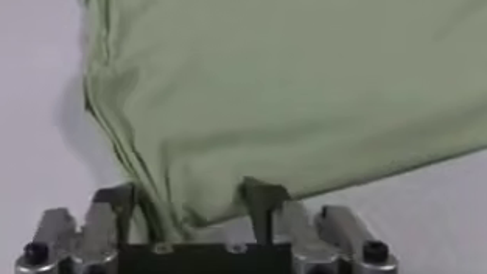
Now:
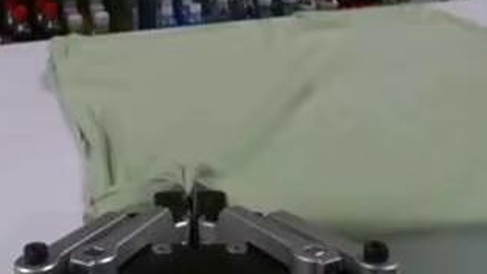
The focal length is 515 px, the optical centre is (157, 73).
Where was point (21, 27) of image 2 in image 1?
out of view
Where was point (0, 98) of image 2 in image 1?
out of view
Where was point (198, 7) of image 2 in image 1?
out of view
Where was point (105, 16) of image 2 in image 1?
out of view
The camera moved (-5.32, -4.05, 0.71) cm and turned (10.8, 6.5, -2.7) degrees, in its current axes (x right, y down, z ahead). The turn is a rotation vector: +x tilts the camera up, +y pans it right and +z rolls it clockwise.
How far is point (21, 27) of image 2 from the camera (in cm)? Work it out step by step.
Match in image 1: out of view, so can't triangulate
Depth by eye ≈ 130.7 cm
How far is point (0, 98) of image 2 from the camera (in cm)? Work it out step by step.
Match in image 1: out of view, so can't triangulate
Depth by eye ≈ 48.2 cm
